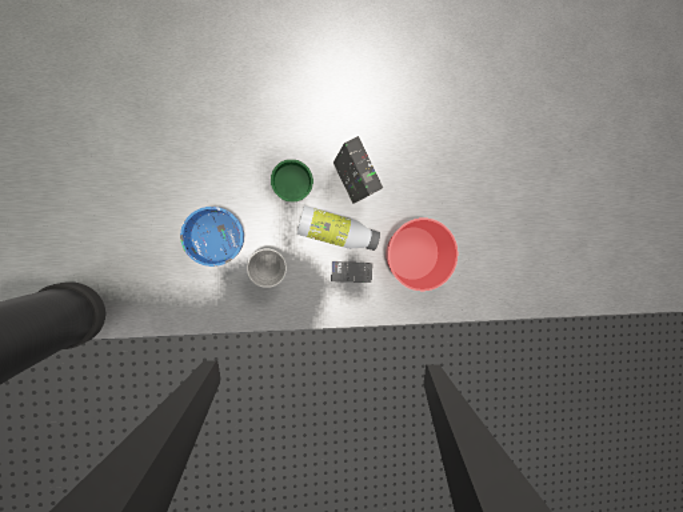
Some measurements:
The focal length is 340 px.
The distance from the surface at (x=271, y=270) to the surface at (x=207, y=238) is 10.3 cm.
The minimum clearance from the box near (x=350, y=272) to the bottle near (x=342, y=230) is 2.2 cm.
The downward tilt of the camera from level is 81°.
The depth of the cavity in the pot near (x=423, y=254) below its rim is 4.3 cm.
